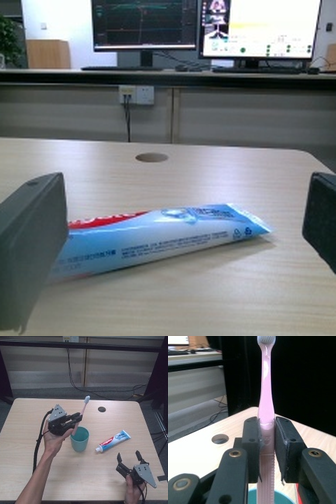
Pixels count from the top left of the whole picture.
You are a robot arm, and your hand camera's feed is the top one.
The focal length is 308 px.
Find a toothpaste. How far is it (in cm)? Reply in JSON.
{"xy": [157, 236], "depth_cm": 21.3}
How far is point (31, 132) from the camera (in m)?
1.542
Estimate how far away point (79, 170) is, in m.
0.404
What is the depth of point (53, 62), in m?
2.354
